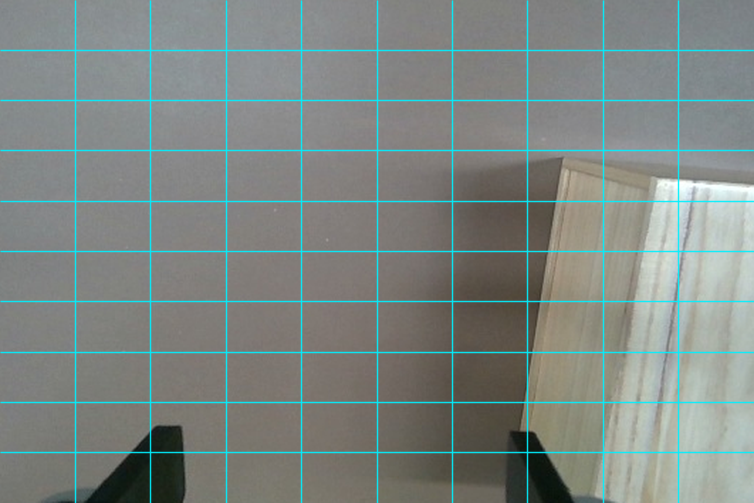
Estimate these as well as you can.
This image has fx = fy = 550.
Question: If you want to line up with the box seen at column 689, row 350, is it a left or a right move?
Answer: Right

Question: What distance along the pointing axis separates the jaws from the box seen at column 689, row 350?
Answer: ~25.5 centimetres

